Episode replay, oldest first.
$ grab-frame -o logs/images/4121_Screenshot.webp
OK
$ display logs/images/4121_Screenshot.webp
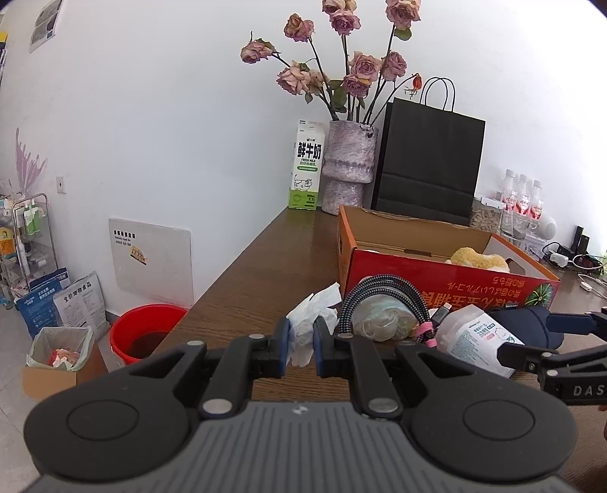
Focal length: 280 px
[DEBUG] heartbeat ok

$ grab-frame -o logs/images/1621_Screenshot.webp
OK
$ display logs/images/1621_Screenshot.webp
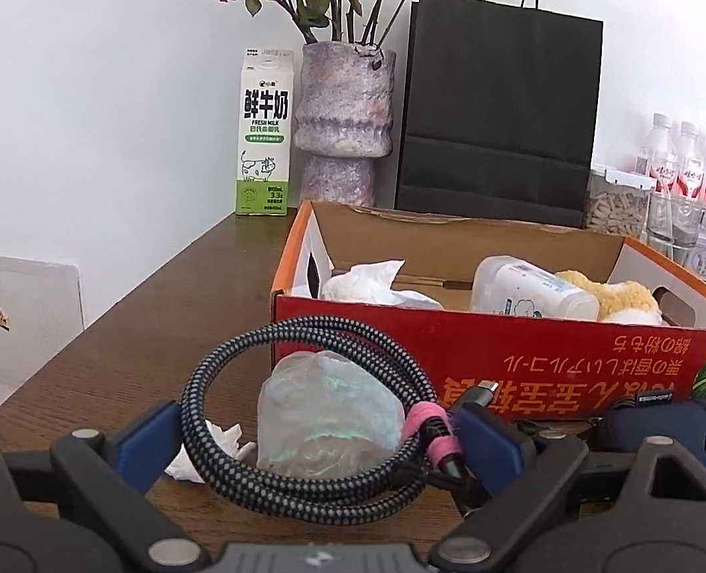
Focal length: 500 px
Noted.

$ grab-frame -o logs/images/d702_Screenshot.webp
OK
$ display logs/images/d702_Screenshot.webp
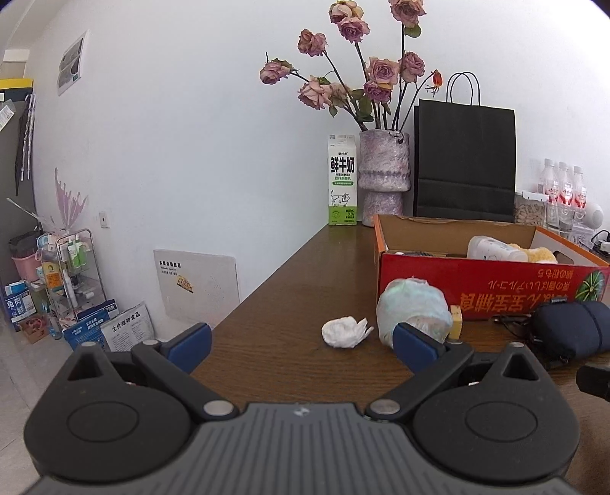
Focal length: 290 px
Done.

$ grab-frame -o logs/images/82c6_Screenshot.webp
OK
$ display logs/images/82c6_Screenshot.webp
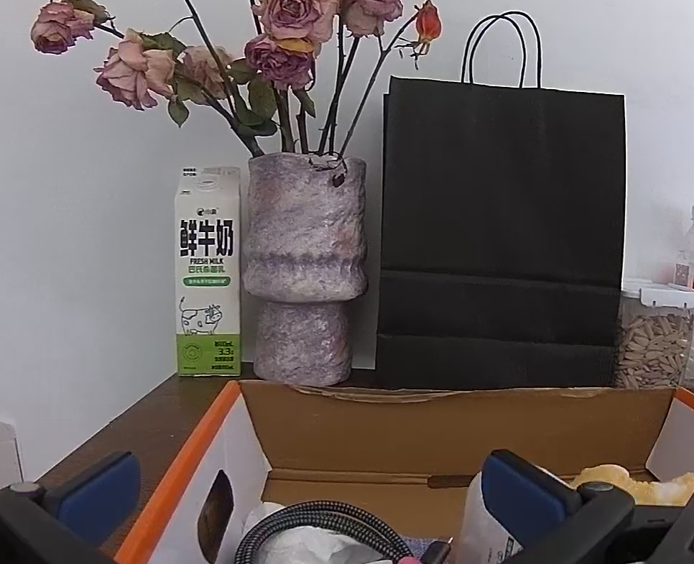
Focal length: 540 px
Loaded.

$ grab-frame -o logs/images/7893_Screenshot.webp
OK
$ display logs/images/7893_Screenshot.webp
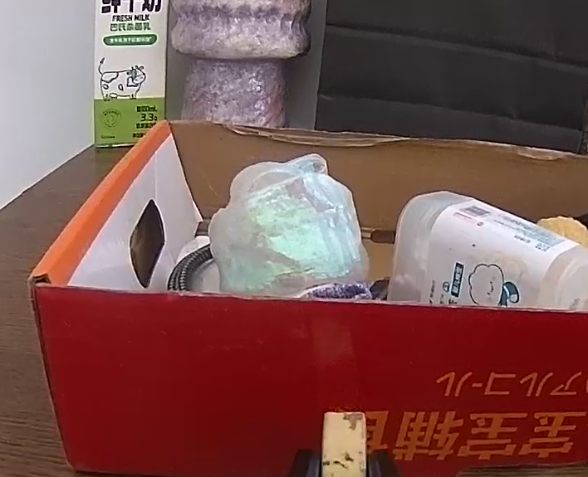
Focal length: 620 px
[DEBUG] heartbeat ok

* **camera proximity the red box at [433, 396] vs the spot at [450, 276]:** red box at [433, 396]
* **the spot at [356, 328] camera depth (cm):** 16.5
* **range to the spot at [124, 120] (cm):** 59.8
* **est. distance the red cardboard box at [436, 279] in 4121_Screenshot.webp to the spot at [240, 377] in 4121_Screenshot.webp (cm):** 27.4
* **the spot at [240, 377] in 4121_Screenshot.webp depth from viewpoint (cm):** 7.1
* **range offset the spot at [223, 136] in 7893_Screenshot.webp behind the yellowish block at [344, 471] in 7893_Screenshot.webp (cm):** 25.1
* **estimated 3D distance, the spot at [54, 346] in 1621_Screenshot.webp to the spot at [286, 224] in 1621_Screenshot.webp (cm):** 64.3
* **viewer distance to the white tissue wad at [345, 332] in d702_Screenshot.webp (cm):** 24.1
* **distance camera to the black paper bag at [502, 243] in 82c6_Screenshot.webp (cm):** 52.3
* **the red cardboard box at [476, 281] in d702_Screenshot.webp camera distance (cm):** 24.6
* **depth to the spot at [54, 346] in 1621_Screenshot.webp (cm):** 91.0
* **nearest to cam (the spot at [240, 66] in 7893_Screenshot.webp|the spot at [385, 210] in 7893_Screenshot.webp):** spot at [385, 210] in 7893_Screenshot.webp
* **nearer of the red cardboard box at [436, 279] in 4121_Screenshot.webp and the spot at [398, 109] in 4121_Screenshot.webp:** red cardboard box at [436, 279] in 4121_Screenshot.webp
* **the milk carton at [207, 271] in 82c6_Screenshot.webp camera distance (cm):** 56.7
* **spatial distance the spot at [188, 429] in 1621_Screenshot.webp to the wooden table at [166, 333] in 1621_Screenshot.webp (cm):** 21.9
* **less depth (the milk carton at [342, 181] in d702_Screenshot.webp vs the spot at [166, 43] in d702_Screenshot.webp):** milk carton at [342, 181] in d702_Screenshot.webp
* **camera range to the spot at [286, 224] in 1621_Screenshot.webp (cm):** 64.2
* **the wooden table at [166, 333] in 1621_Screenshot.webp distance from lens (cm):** 33.6
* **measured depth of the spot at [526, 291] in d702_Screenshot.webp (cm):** 23.6
